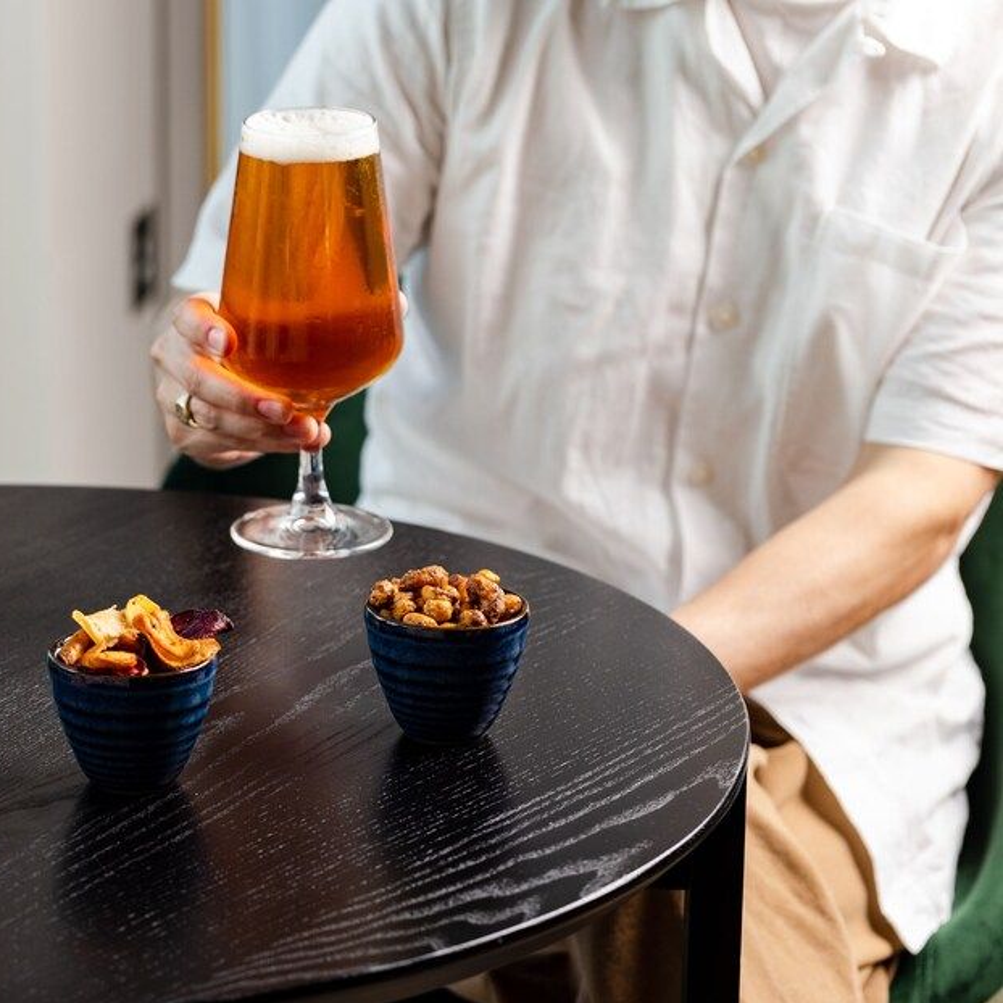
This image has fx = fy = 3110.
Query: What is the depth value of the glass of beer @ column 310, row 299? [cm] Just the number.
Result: 150.5
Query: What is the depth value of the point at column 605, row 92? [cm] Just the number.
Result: 193.2
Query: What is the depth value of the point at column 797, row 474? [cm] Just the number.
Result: 190.6
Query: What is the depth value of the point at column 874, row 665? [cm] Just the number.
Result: 187.0
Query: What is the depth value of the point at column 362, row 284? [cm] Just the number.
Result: 150.3
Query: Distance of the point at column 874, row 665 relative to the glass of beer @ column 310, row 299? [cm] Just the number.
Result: 54.3
